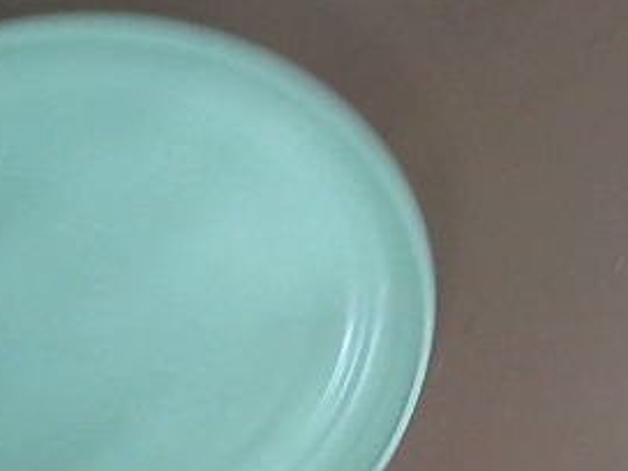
**Question:** camera to the point at <24, 439> distance pls
**Answer:** 28.6 centimeters.

**Question:** Between the point at <144, 15> and the point at <372, 335>, what's the distance?
**Answer:** 12.4 centimeters.

**Question:** Need depth of the point at <86, 361> from the camera.
**Answer:** 28.3 centimeters.

**Question:** What's the depth of the point at <492, 38> in this frame?
**Answer:** 29.3 centimeters.

**Question:** How far do you reckon the point at <24, 439> is from the point at <86, 361>?
**Answer:** 3.0 centimeters.

**Question:** For this image, determine the depth of the point at <372, 335>.
**Answer:** 30.3 centimeters.

